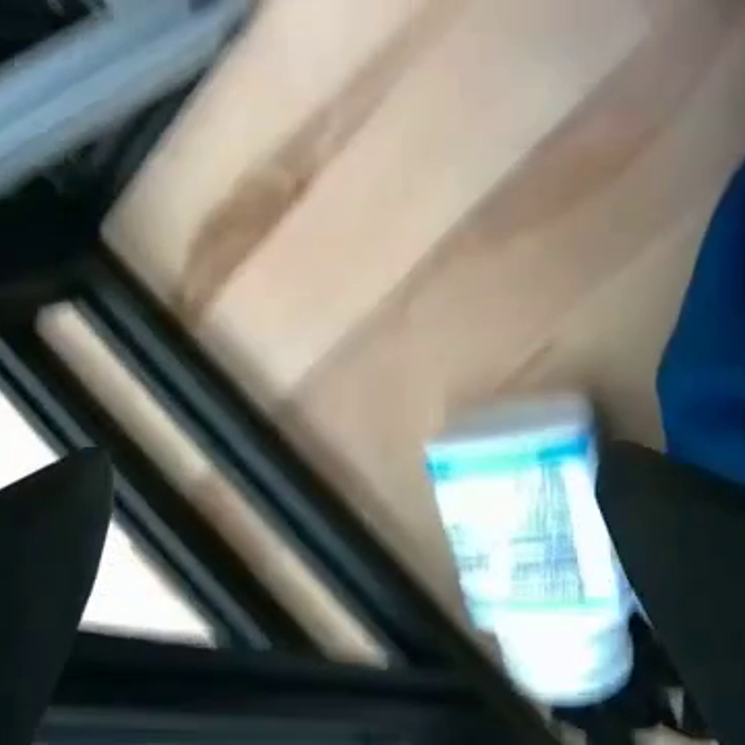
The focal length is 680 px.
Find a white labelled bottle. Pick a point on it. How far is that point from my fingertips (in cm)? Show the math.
Where the fingertips would meet: pixel (373, 486), depth ≈ 10.9 cm
White labelled bottle: pixel (530, 563), depth ≈ 20.3 cm
Ahead = object depth − fingertip depth = 20.3 − 10.9 = 9.4 cm
Right of the fingertips ≈ 5.7 cm
Down from the fingertips ≈ 4.0 cm
Straight-line distance = √(ahead² + right² + down²) = √(9.4² + 5.7² + 4.0²) = 11.7 cm
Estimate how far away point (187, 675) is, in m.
0.160
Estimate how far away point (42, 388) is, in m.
0.279
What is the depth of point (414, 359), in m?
0.245
